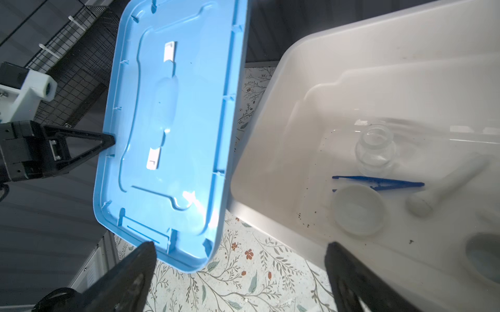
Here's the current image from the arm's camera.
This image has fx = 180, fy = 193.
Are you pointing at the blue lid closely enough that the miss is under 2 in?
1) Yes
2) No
2

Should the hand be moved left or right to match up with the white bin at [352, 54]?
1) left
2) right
2

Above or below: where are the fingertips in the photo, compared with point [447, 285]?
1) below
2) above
2

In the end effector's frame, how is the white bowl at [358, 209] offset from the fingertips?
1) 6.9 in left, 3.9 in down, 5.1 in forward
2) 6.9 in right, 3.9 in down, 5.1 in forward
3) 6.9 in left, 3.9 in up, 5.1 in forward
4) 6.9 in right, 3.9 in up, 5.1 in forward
2

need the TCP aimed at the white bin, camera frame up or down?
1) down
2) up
2

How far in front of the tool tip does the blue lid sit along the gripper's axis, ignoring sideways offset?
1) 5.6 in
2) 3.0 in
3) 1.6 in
1

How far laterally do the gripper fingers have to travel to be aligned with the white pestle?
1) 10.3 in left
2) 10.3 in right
2

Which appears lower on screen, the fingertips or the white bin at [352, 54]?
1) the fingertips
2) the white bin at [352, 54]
1

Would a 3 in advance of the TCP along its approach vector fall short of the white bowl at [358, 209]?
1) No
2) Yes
2

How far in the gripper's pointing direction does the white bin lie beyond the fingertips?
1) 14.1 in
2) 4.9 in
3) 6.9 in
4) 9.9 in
3

